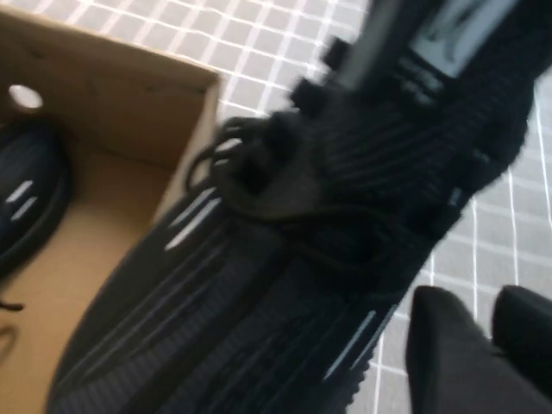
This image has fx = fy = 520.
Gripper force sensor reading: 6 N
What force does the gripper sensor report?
6 N.
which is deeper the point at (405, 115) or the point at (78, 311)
the point at (78, 311)
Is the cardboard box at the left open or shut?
Open.
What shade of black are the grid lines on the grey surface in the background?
The grid lines are white, not black.
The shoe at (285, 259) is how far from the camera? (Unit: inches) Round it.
roughly 6 inches
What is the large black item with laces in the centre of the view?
A shoe.
